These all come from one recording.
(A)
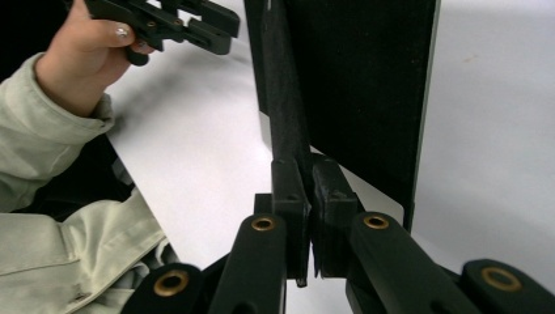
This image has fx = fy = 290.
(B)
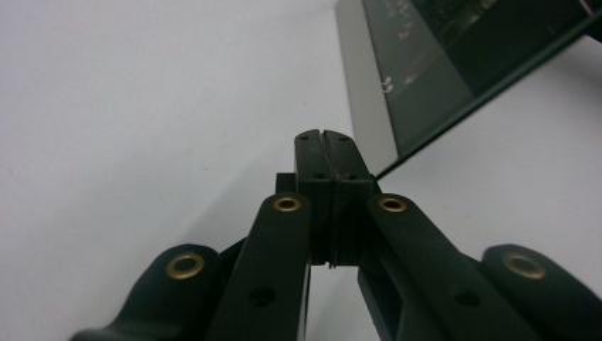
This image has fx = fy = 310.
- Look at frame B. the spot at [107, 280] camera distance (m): 0.119
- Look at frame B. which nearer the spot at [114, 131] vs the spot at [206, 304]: spot at [206, 304]
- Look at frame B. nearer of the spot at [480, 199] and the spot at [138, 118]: spot at [138, 118]
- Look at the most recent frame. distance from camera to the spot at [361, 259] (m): 0.083
